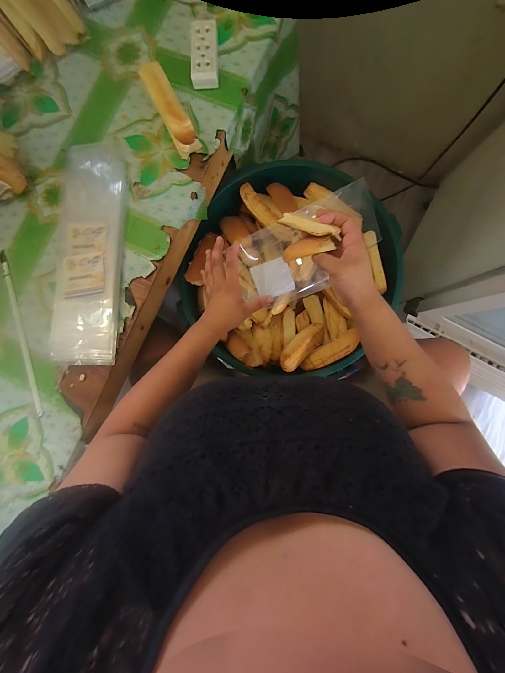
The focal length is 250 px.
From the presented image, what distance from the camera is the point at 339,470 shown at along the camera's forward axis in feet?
0.578

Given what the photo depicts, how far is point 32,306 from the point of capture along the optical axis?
45.1cm

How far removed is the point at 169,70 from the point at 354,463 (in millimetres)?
659

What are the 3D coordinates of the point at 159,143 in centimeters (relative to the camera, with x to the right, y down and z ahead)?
(-16.0, -33.4, 44.4)

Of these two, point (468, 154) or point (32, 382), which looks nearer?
point (32, 382)

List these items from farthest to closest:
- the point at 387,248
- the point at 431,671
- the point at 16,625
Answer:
1. the point at 387,248
2. the point at 16,625
3. the point at 431,671

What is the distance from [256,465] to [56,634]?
0.411 ft

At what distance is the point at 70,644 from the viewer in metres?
0.118

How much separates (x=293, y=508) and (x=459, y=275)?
1.978 ft

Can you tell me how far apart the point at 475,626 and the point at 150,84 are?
26.58 inches

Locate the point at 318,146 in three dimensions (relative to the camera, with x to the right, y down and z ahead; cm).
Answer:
(26.2, -74.5, 99.2)

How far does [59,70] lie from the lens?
47.7 cm

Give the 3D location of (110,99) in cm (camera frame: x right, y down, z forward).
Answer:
(-25.3, -42.5, 46.3)

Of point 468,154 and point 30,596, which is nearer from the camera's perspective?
point 30,596

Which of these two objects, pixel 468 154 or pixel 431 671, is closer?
pixel 431 671

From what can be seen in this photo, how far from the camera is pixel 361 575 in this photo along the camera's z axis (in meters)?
0.140

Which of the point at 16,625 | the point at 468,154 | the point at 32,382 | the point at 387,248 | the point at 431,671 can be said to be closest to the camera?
the point at 431,671

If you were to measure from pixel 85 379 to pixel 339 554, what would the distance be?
1.418ft

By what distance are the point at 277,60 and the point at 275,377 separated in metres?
0.608

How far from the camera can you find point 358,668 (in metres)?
0.114

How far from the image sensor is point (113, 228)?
1.418ft

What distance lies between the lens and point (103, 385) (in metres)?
0.424

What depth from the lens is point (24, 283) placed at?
0.458m
